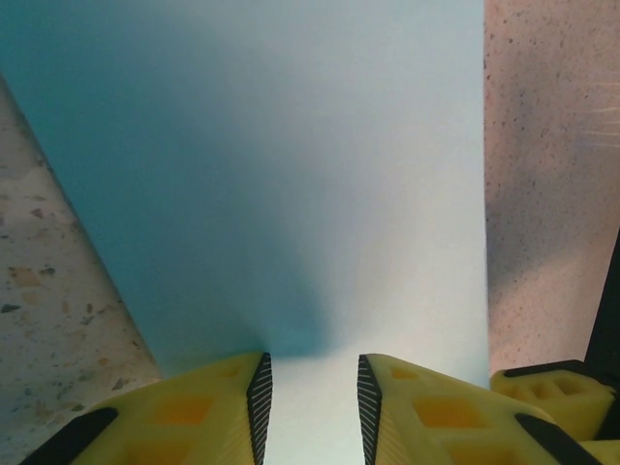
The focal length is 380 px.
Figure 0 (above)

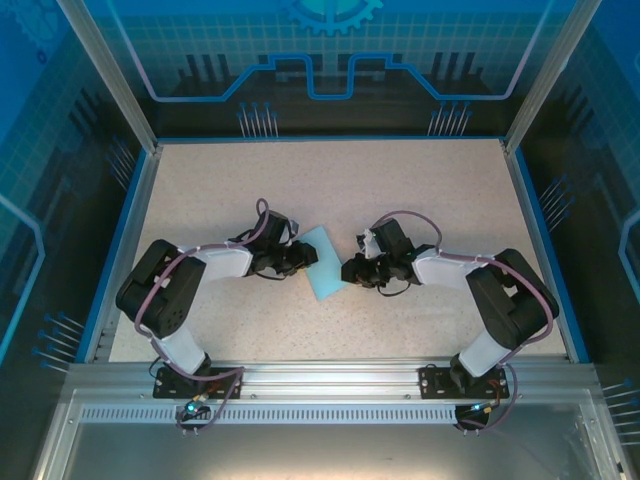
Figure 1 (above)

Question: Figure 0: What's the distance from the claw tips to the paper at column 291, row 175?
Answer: 2 inches

